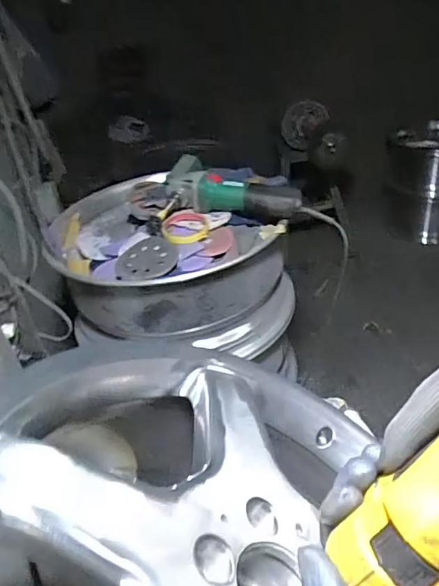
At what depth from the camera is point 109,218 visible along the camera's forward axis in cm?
104.2

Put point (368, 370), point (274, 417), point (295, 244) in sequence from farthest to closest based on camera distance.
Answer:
point (295, 244)
point (368, 370)
point (274, 417)

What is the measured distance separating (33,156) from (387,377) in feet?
4.158

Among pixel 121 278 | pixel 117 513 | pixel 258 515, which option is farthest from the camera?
pixel 121 278

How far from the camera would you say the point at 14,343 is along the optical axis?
823 millimetres

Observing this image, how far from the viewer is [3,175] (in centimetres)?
110.2

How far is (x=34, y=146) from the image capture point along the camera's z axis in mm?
1138

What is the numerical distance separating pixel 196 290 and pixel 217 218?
0.523ft

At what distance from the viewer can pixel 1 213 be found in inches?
26.90

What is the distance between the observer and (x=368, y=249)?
2.124 metres

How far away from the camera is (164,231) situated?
33.29 inches

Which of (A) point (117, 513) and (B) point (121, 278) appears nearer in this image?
(A) point (117, 513)

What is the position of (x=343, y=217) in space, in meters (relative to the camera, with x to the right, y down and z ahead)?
(0.530, -0.324, 1.997)

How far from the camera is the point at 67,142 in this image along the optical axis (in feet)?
5.366

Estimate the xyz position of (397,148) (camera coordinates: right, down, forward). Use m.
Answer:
(0.716, -0.579, 1.875)

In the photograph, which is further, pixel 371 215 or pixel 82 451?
pixel 371 215

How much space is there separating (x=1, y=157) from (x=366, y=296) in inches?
67.38

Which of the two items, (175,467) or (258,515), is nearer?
(258,515)

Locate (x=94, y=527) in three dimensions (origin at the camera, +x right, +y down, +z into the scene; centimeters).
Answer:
(-8.3, 15.5, 30.9)

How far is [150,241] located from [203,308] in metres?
0.154

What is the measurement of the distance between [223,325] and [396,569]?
25.79 inches

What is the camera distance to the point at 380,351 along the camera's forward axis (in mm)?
1606

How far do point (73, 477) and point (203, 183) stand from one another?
669mm
